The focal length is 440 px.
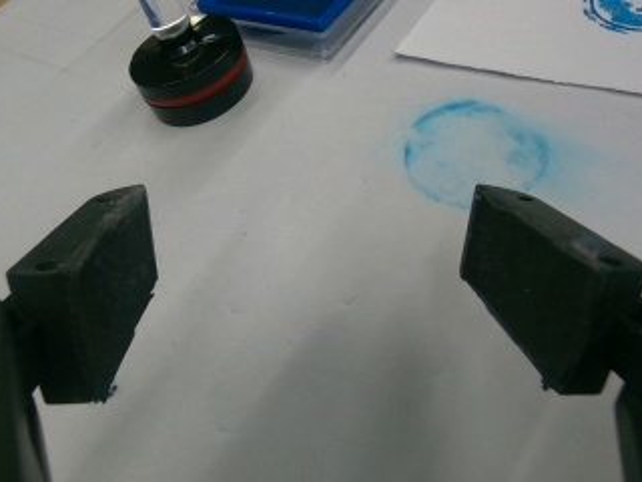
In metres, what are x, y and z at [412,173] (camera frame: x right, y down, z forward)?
(0.031, -0.023, 0.153)

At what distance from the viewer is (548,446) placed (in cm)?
10.3

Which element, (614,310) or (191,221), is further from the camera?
(191,221)

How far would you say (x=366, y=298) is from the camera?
0.433ft

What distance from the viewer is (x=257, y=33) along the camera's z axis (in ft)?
0.69

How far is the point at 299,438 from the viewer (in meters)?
0.11

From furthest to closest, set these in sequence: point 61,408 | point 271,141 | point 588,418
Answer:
point 271,141
point 61,408
point 588,418

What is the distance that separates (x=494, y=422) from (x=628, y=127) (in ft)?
0.34

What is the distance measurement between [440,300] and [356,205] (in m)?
0.04

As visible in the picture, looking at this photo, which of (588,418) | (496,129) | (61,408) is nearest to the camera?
(588,418)

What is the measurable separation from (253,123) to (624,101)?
13.4 cm

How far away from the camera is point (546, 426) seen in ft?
0.35

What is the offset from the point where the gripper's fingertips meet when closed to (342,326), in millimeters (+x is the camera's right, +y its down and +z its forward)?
(10, 29, 21)

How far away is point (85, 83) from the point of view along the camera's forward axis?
0.775 feet

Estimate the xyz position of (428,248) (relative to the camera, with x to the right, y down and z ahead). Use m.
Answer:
(0.033, 0.002, 0.137)

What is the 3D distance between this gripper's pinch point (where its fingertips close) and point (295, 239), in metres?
0.04

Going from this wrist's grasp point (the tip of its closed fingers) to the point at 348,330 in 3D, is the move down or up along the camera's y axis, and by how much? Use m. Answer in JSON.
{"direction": "down", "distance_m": 0.030}

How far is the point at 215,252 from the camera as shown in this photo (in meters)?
0.15

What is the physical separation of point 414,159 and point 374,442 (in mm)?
94

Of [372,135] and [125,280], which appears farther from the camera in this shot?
[372,135]

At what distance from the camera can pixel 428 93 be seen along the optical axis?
173 mm

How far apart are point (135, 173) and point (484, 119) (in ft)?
0.47

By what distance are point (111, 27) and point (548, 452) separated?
1.012ft

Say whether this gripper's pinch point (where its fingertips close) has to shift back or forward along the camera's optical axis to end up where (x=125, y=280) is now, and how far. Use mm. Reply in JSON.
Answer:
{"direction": "back", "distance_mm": 20}

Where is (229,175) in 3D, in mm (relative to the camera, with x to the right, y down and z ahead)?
(-37, -26, 171)

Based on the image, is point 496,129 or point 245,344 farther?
point 496,129

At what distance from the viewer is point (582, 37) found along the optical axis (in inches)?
6.75
